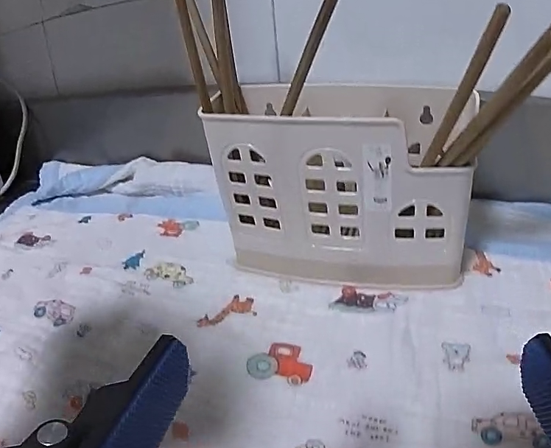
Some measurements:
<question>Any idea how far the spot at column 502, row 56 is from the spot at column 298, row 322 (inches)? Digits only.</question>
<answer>11.6</answer>
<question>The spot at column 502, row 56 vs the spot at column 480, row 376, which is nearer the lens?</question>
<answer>spot at column 480, row 376</answer>
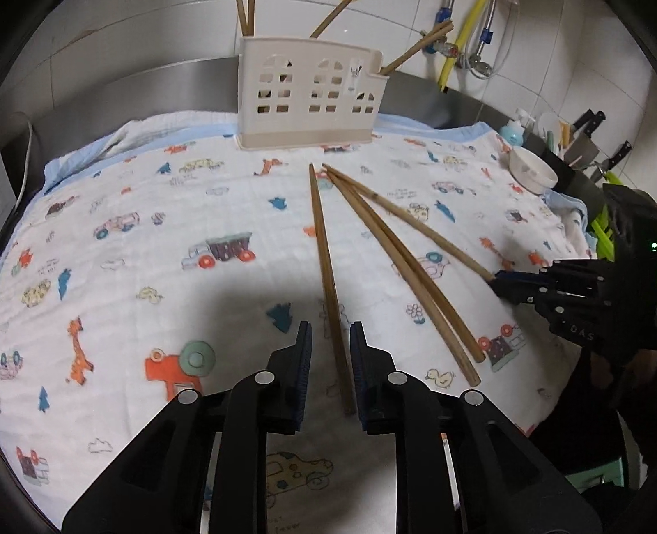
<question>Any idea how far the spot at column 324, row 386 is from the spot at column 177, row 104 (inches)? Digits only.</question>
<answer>15.9</answer>
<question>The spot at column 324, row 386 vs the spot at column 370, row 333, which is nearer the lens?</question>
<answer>spot at column 324, row 386</answer>
